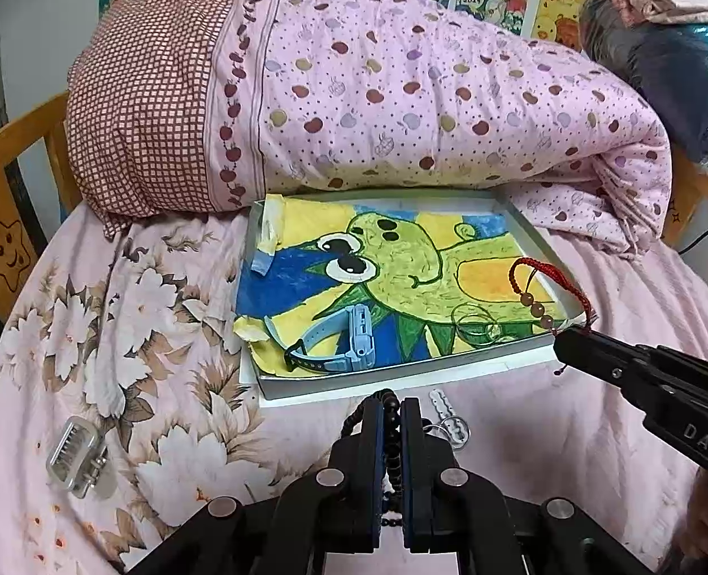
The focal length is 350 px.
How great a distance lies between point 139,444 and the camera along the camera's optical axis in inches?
8.64

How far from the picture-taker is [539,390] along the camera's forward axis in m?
0.281

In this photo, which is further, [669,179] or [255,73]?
[669,179]

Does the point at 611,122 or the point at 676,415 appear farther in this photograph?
the point at 611,122

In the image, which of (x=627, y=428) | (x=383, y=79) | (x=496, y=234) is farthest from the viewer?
(x=496, y=234)

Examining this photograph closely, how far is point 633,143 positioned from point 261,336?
0.545 m

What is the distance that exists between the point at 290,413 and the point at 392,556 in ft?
0.443

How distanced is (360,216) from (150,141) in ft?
0.934

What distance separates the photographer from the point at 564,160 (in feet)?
1.259

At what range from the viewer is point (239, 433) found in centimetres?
24.3

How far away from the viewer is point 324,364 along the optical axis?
269 millimetres

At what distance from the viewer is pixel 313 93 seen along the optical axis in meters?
0.347

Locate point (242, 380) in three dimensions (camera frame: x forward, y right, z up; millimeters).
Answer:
(280, -97, -78)

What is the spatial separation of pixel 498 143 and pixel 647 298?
307 mm

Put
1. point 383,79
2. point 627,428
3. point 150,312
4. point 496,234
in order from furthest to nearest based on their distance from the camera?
point 496,234
point 383,79
point 150,312
point 627,428

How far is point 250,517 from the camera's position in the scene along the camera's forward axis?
6.5 centimetres

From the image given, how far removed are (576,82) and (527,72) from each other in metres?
0.070

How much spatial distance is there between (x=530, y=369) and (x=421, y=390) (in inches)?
4.57

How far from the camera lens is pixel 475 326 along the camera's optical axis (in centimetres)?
33.1

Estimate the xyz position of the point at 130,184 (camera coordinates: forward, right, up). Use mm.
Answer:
(368, -291, 139)

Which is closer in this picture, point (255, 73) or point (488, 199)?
point (255, 73)

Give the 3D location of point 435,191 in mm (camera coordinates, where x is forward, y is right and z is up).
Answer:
(456, 110, 133)

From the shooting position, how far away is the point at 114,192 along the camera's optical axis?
36.1 centimetres
